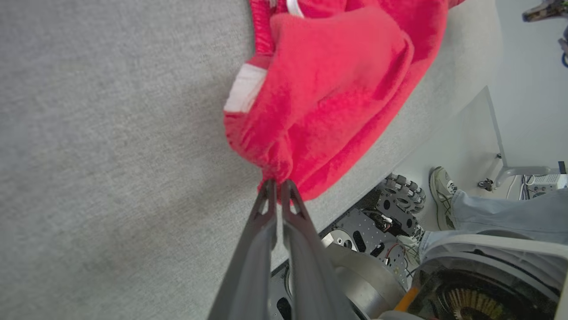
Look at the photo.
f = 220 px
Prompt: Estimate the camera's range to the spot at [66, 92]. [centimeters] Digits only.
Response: 11.1

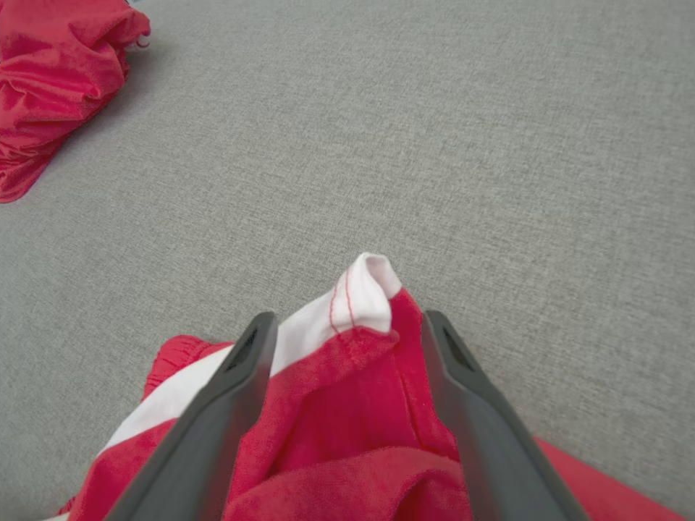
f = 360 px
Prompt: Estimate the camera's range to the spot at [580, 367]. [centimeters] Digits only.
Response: 11.8

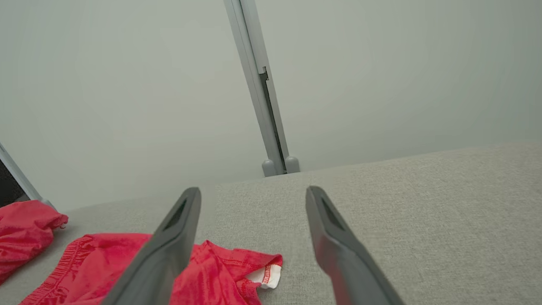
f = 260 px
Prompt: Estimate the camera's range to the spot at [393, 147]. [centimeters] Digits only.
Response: 72.7

